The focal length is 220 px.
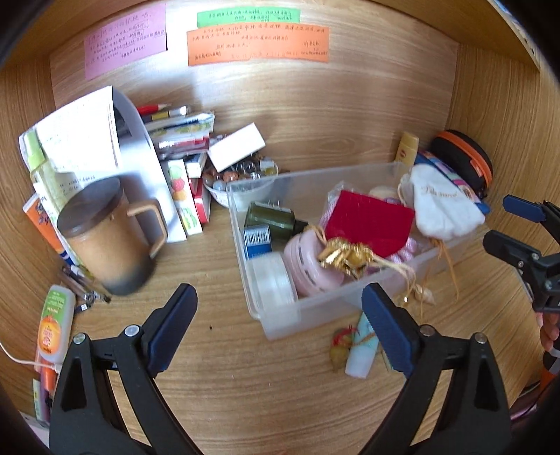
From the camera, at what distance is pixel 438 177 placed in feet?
0.630

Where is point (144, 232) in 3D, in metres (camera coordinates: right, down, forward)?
(-0.165, 0.008, 0.224)

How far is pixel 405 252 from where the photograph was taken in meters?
0.166

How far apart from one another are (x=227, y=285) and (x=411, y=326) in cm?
19.1

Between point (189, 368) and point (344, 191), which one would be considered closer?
point (189, 368)

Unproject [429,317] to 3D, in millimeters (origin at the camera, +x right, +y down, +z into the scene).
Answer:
(166, 101, 180)

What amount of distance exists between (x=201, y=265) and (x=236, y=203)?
0.087 m

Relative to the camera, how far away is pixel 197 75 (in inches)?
9.22

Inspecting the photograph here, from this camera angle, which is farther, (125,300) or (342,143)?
(342,143)

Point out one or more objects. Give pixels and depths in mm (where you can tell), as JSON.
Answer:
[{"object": "pale tube", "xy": [362, 350], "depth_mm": 154}, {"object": "gold ribbon", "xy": [345, 257], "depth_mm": 155}, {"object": "pink round case", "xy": [308, 259], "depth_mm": 172}, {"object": "red pouch", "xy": [371, 221], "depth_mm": 181}, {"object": "lidded brown mug", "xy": [109, 238], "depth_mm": 155}, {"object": "clear plastic bin", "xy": [315, 308]}]

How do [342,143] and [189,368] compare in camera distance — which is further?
[342,143]

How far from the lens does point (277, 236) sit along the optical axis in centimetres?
23.5

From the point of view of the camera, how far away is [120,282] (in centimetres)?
18.3

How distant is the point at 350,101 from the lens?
304mm

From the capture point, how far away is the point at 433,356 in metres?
0.048

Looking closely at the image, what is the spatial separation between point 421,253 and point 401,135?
1.016 ft

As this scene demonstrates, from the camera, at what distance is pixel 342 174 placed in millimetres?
264

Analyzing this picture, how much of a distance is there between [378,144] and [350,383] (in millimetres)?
396
